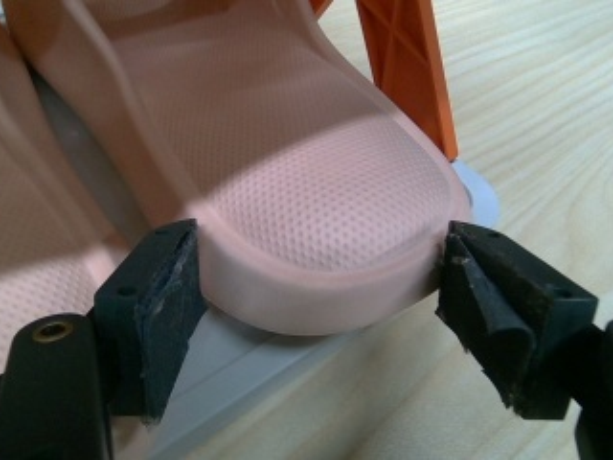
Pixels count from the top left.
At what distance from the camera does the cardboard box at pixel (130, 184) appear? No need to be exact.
I can't answer that: there isn't a cardboard box in the photo.
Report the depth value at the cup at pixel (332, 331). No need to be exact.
I don't see the cup anywhere in the frame.
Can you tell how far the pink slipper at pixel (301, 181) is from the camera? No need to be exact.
It's about 10 centimeters away.
